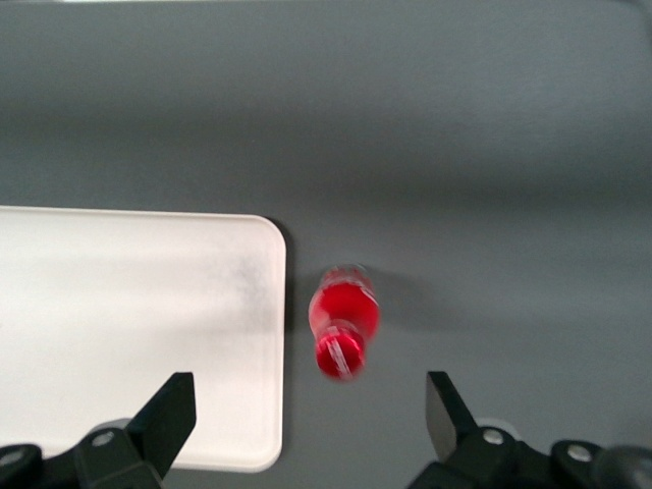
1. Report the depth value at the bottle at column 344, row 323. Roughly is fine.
About 23 centimetres from the camera.
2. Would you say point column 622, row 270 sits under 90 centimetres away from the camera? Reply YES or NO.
YES
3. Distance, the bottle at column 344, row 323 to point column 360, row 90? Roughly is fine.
Close to 23 centimetres.
